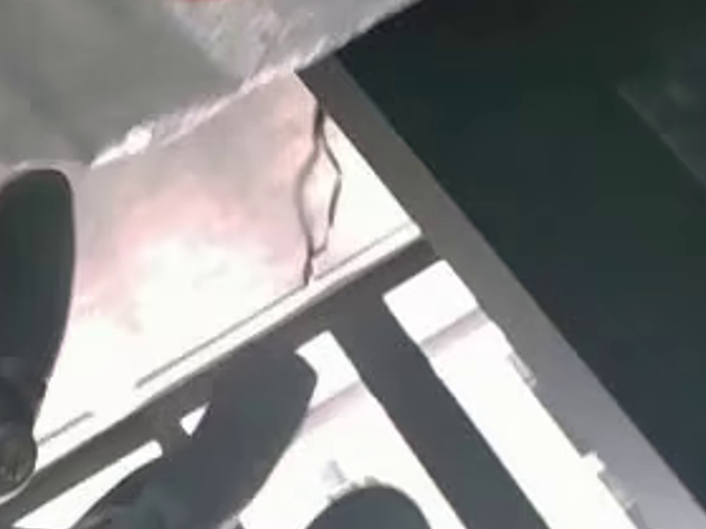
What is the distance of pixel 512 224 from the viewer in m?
0.282

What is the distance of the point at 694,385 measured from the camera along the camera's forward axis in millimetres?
268

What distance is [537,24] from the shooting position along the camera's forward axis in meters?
0.303

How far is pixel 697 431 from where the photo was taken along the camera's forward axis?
0.264 meters

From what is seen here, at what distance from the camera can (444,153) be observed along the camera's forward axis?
0.950 ft

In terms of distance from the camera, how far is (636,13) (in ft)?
0.998

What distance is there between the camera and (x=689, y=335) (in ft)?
0.894

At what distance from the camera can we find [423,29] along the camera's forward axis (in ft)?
0.994
